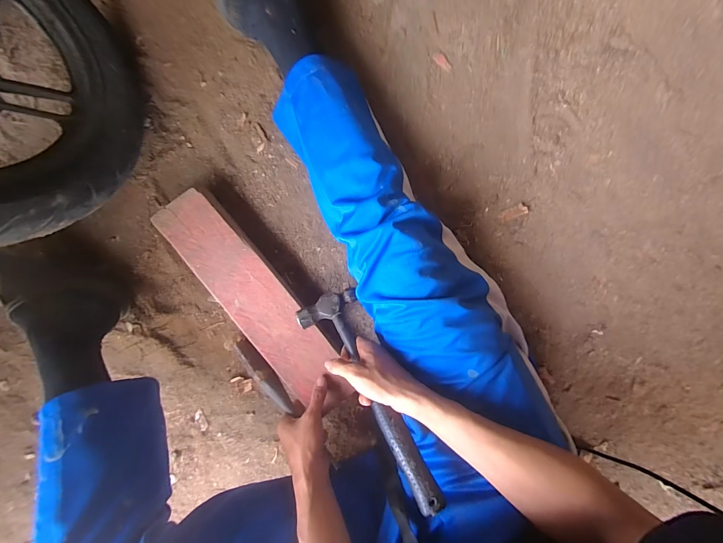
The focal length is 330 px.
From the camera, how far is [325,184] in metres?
0.472

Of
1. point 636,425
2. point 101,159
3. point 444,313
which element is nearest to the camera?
point 444,313

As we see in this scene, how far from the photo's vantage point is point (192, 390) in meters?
0.616

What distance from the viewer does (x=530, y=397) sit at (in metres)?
0.436

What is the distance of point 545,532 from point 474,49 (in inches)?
24.76

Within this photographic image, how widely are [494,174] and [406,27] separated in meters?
0.266

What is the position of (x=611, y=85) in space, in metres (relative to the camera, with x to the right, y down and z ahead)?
(0.378, -0.281, 0.500)

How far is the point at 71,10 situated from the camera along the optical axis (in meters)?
0.486

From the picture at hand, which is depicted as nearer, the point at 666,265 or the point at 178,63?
the point at 666,265

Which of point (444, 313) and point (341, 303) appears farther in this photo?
point (341, 303)

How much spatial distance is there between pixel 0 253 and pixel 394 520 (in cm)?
78.4

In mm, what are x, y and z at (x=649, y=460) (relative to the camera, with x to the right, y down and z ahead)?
(449, 294, 517)

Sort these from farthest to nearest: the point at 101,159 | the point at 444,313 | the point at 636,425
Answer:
the point at 636,425 > the point at 101,159 > the point at 444,313

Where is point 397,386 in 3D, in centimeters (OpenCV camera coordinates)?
(4.4, 14.0, 40.4)

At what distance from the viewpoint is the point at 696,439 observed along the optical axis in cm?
51.6

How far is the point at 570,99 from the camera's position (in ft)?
1.657

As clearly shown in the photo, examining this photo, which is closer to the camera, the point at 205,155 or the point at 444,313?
the point at 444,313

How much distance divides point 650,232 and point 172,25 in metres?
0.842

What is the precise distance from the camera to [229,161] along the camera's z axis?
22.40 inches

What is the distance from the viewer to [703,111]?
0.490 meters

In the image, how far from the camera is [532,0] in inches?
19.61

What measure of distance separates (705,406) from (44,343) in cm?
102.0

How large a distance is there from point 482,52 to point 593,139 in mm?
216
